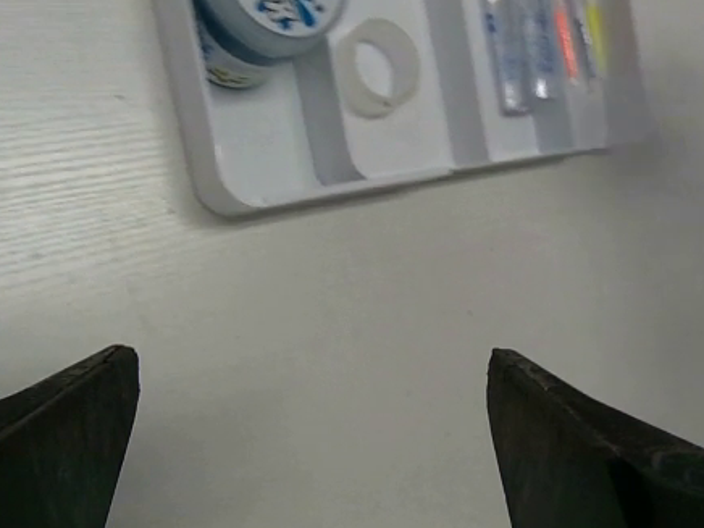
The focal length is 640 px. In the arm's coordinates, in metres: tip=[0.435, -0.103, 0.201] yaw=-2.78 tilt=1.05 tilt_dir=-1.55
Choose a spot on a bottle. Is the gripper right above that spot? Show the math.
Bottle: at (512, 18)
Spot straight below the gripper: (129, 348)
Gap right in the image ≈ 0.232 m
Gap up in the image ≈ 0.214 m
Image right, in the arm's axes = (cos(yaw), sin(yaw)) = (cos(-2.78), sin(-2.78)) = (-0.935, -0.354)
Image up, in the arm's axes = (-sin(yaw), cos(yaw)) = (0.354, -0.935)
Move = gap right × image right + gap up × image up = 0.232 × (-0.935, -0.354) + 0.214 × (0.354, -0.935) = (-0.141, -0.282) m
New position = tip + move = (0.435, -0.103) + (-0.141, -0.282) = (0.294, -0.385) m
Length of the move = √((-0.141)² + (-0.282)²) = 0.315 m
Lined up (within 0.02 m)? 0.315 ≥ 0.02, so no
